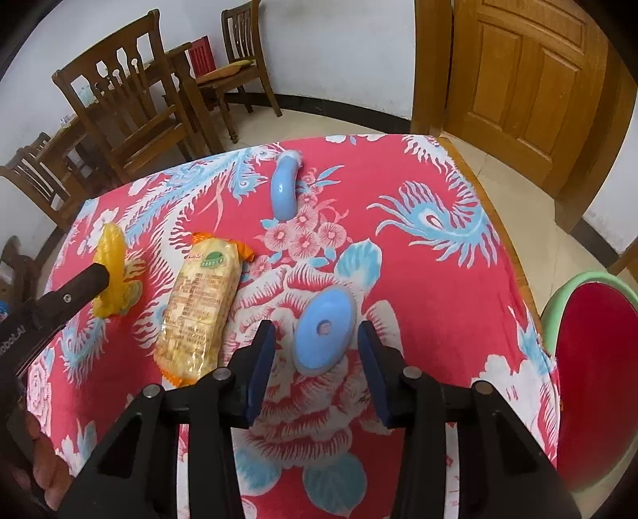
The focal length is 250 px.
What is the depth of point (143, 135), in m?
0.695
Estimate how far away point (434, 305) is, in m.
0.129
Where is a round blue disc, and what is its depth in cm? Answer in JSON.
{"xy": [324, 330], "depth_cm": 12.7}
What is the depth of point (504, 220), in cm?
79.8
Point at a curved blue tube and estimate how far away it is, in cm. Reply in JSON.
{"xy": [289, 161], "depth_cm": 18.5}
